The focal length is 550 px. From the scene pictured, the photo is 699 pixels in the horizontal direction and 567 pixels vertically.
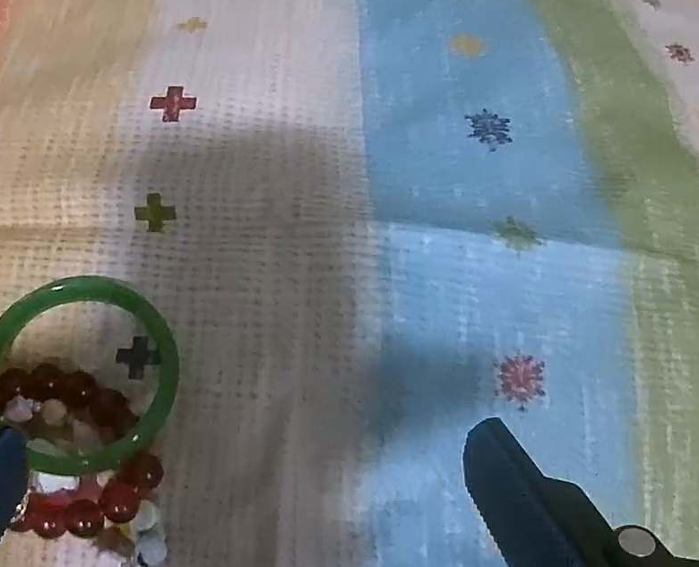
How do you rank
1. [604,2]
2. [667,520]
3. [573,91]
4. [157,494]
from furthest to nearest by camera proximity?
[604,2]
[573,91]
[667,520]
[157,494]

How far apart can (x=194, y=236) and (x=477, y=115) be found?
0.143 m

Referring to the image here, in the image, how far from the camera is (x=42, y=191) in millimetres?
198

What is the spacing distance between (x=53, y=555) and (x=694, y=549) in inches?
9.97

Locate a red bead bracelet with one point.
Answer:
(86, 401)

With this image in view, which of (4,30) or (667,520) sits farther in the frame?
(4,30)

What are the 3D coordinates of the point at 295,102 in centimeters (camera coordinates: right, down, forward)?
(-2.2, -8.0, 23.4)

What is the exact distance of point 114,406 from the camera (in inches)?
6.72

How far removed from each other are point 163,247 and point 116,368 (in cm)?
4.9

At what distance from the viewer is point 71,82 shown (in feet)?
0.731

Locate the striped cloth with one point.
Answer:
(257, 160)

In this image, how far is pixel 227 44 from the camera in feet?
0.800

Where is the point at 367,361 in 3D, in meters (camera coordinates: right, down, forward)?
(0.007, 0.027, 0.191)

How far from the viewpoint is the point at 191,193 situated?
207mm

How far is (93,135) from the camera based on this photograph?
21.2 centimetres

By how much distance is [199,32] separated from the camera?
0.806 feet

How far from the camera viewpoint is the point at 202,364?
0.183m

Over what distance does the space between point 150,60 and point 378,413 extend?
18.8cm

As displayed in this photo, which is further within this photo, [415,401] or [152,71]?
[152,71]
